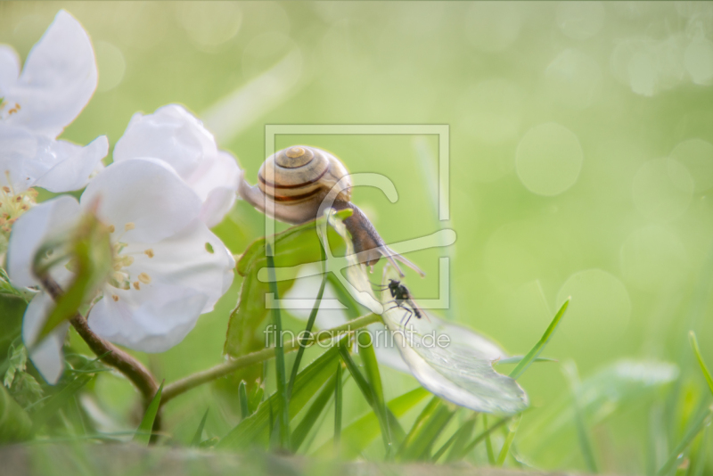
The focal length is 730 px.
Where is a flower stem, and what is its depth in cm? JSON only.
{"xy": [258, 358], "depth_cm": 14.3}
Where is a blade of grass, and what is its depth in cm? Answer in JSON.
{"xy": [280, 357], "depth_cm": 13.6}
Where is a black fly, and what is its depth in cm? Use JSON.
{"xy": [403, 299], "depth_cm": 15.7}
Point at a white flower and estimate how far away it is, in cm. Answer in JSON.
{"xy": [140, 264], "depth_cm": 14.5}
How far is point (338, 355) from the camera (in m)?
0.143
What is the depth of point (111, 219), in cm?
13.8
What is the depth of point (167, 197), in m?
0.137
